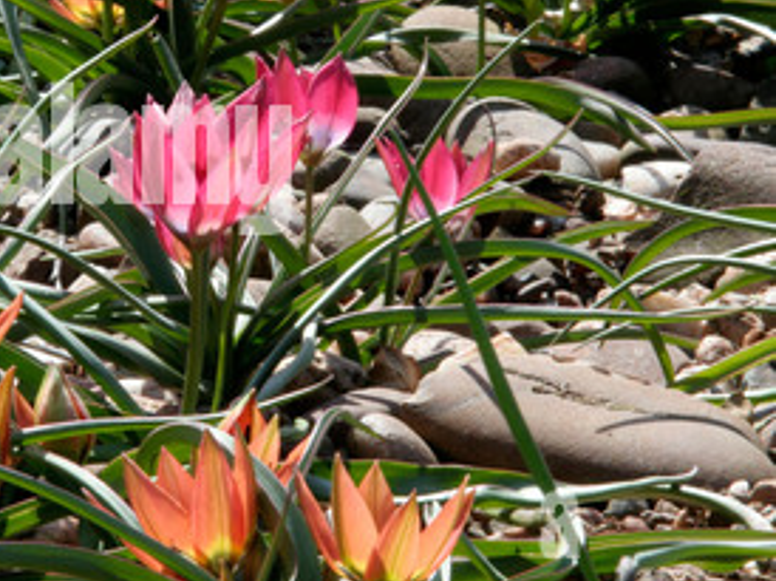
gripper opening for the pink tulip flower seen at (208, 165) (cm):
6.3
dist the pink tulip flower seen at (208, 165) to the flower stem seen at (196, 324) (cm):
7.8
the flower stem seen at (196, 324) camera depth (cm):
87.9
